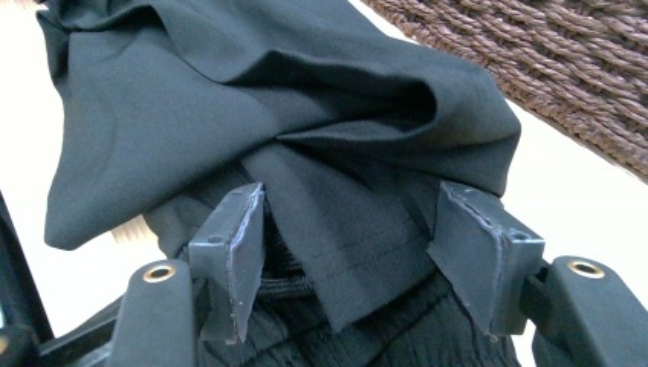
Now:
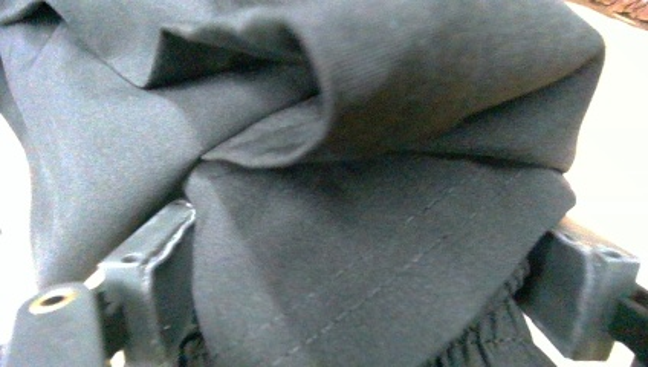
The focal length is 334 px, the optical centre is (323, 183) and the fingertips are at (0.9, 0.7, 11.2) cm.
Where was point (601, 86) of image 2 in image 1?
[518, 148]
